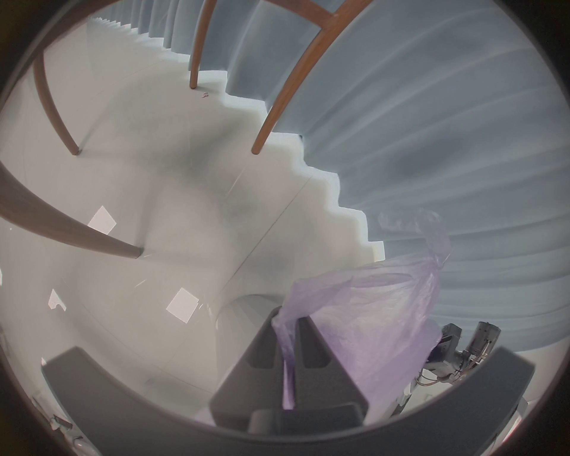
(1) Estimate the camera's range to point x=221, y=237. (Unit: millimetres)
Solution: about 370 millimetres
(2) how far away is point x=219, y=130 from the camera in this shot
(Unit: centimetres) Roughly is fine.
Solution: about 40 centimetres
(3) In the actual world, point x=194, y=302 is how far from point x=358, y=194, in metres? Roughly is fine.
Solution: about 0.57 metres
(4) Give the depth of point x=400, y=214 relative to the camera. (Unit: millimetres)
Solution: about 488 millimetres
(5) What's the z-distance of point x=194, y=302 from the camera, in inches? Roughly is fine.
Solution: about 12 inches
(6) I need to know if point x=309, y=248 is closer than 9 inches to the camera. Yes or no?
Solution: no
